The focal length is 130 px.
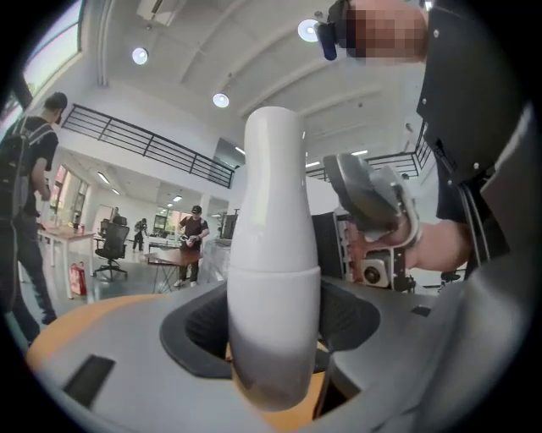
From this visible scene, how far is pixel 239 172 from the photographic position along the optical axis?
574.6 cm

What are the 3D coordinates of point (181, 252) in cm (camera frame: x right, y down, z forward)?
(-189.7, 83.0, 233.9)

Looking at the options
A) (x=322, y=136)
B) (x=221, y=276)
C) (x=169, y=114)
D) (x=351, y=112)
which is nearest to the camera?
(x=221, y=276)

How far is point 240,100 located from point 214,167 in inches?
147.51

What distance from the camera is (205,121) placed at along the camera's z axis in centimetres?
507.2

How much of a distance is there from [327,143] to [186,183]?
808.5cm

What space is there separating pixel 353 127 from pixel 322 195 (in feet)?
19.257

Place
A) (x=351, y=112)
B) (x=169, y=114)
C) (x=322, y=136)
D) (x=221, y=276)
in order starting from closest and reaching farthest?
(x=221, y=276)
(x=169, y=114)
(x=351, y=112)
(x=322, y=136)

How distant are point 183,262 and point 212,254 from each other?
55.2cm

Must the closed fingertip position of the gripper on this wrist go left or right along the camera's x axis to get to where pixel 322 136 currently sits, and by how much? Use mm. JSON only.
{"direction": "right", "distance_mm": 3065}

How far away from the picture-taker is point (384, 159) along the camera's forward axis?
3859 millimetres

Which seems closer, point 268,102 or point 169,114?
point 169,114

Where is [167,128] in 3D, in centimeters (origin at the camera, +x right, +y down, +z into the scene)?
(-434.7, -360.7, 387.4)

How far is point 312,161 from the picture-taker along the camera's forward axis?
29.079 ft

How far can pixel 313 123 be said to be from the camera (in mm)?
5957

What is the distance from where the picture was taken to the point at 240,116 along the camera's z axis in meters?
5.939

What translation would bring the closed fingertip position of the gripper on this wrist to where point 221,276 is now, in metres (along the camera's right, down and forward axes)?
(-0.669, 0.800, 1.439)

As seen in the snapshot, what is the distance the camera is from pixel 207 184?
515.2cm

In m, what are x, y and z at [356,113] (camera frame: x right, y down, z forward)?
(4.259, -5.007, 4.685)

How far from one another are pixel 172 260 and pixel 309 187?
3.464 m

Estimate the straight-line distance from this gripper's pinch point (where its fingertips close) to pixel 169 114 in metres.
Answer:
7.283

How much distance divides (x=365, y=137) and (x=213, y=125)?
844.3 centimetres

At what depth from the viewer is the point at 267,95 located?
15.585 feet

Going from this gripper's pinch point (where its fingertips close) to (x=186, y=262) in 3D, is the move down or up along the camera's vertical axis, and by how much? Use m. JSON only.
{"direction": "down", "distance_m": 0.728}

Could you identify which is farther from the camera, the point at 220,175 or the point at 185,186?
the point at 220,175

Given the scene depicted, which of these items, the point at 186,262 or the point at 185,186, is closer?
the point at 186,262

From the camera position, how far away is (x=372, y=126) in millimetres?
4989
